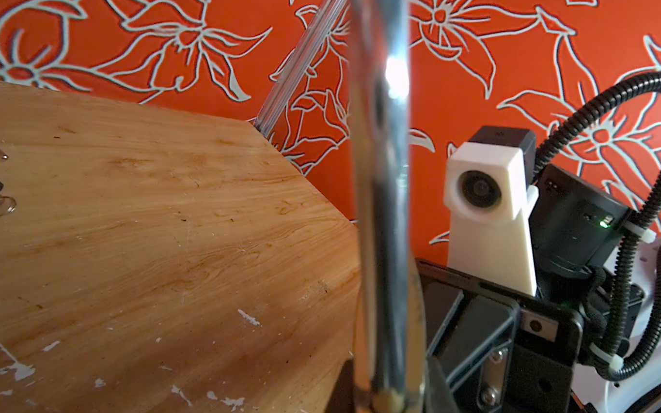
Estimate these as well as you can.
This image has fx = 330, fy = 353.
Which object lies further away from the lens, the spot at (300,371) or the spot at (246,191)? Reply in plain English. -> Out of the spot at (300,371) and the spot at (246,191), the one further from the camera is the spot at (246,191).
Figure out whether the spot at (636,106) or the spot at (282,130) is nearer the camera. Reply in plain English. -> The nearer to the camera, of the spot at (282,130) and the spot at (636,106), is the spot at (636,106).
I'd like the distance from the camera to the spot at (574,203). Measure in meters. Reply in plain English. -> The estimated depth of the spot at (574,203) from the camera is 0.193 m.
Give me the range from the camera to the spot at (172,110). Measure in meters. Reply in plain English. -> From the lens, the spot at (172,110) is about 0.664 m away.
